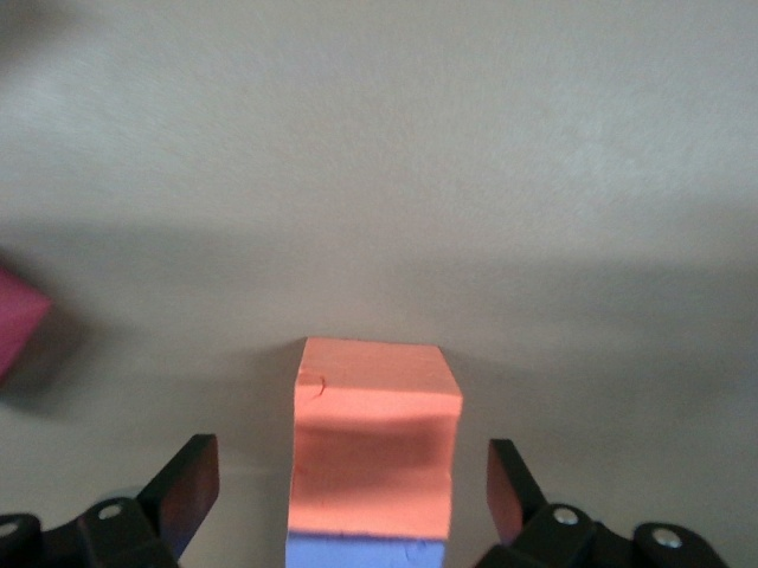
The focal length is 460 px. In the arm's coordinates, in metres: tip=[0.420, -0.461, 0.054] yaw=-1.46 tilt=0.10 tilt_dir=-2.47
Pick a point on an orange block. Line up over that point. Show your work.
Orange block: at (373, 431)
Where the gripper would land: (353, 458)
Offset right in the image ~ 0.007 m
Offset up in the image ~ 0.010 m
Image right, in the arm's axes = (cos(yaw), sin(yaw)) = (cos(-1.46), sin(-1.46)) = (0.111, -0.994)
Image up, in the arm's axes = (-sin(yaw), cos(yaw)) = (0.994, 0.111)
Move = offset right * image right + offset up * image up = 0.007 * (0.111, -0.994) + 0.010 * (0.994, 0.111) = (0.011, -0.006) m
New position = tip + move = (0.420, -0.461) + (0.011, -0.006) = (0.431, -0.467) m
Length of the move = sqrt(0.011**2 + (-0.006)**2) = 0.013 m
Lined up already (within 0.02 m)? 0.013 < 0.02, so yes
